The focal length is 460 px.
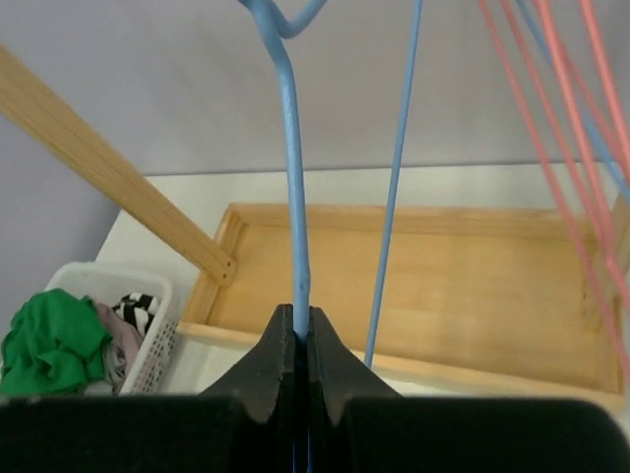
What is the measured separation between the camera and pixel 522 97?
23.35 inches

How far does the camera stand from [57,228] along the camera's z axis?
87.7 cm

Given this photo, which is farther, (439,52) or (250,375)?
(439,52)

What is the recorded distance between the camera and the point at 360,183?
2.584 ft

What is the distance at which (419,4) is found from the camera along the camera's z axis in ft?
1.67

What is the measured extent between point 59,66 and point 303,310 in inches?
32.16

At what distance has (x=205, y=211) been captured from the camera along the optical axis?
2.879ft

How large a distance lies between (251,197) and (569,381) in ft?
1.92

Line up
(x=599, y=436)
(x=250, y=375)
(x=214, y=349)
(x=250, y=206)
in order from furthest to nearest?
(x=250, y=206) > (x=214, y=349) > (x=250, y=375) > (x=599, y=436)

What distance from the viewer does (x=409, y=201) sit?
2.399 feet

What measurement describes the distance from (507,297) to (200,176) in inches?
24.91

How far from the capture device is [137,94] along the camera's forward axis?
2.536 feet

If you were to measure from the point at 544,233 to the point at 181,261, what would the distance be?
59.5cm

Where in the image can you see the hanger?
(293, 183)

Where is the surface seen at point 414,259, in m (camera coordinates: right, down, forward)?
(0.144, 0.033, 0.664)

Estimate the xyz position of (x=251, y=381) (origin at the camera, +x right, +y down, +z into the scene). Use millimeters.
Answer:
(-12, 28, 85)

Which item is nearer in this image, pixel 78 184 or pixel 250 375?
pixel 250 375

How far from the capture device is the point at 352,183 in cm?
79.4
